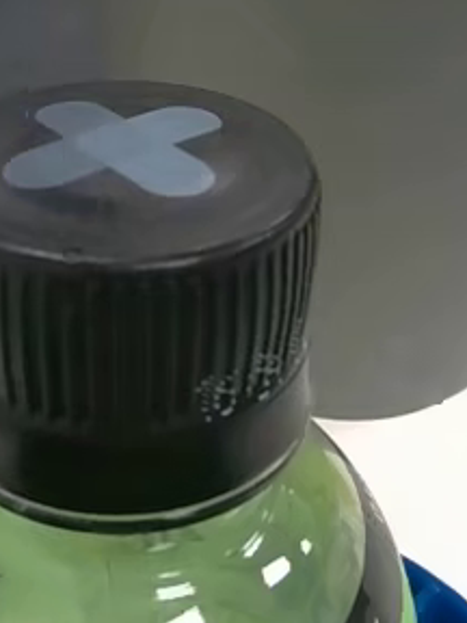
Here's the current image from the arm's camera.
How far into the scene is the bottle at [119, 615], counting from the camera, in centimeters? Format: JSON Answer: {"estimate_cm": 8.0}
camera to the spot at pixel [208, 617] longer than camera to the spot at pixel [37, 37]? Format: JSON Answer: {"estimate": false}
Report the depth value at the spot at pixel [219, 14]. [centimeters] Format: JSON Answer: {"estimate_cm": 18.5}
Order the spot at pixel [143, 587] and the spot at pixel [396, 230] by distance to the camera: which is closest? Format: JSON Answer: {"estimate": "spot at pixel [143, 587]"}
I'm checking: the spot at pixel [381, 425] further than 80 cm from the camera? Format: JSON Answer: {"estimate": false}
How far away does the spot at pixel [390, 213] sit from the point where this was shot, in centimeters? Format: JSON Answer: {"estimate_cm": 22.3}
